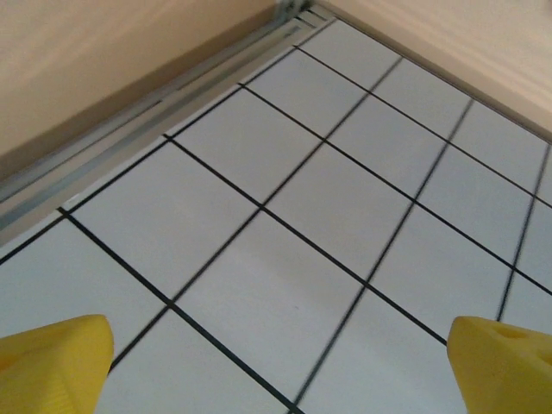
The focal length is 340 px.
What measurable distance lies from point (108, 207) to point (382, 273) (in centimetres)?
21.2

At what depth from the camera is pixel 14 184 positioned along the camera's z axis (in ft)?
0.837

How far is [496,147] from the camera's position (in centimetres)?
36.9

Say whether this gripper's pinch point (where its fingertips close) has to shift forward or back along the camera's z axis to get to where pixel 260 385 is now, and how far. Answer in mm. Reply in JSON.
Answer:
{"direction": "forward", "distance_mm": 114}

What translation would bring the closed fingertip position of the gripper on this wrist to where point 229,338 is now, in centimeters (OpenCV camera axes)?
(-3.0, 4.9, 12.5)

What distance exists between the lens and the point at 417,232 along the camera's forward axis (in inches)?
11.43

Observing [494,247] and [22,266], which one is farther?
[494,247]

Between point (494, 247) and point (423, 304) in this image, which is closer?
point (423, 304)

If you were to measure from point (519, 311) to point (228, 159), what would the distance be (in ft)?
0.874

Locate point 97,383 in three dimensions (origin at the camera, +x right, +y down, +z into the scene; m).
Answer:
(-0.046, 0.045, 0.088)

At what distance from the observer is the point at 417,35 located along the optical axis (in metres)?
0.435

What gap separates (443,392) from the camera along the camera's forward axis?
8.91 inches

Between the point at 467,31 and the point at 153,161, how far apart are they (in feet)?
1.277

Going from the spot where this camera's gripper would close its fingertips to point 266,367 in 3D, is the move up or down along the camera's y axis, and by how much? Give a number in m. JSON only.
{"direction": "down", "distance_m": 0.066}

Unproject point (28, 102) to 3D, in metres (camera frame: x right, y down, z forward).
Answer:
(-0.196, -0.085, 0.269)

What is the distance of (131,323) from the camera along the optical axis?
0.211m

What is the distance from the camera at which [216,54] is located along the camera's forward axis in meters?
0.397

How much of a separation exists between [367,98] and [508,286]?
8.87 inches

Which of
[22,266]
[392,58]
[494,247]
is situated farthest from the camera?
[392,58]

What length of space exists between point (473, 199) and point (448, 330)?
0.138 meters

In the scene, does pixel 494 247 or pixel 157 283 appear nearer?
pixel 157 283

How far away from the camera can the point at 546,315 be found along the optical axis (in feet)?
0.895

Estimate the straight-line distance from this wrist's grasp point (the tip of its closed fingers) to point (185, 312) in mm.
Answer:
144

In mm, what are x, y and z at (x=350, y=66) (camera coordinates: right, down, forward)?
(88, -165, 394)

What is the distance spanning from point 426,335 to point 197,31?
37.7cm

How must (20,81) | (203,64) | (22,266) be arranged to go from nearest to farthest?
(22,266) → (20,81) → (203,64)

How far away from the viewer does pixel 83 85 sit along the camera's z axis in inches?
11.85
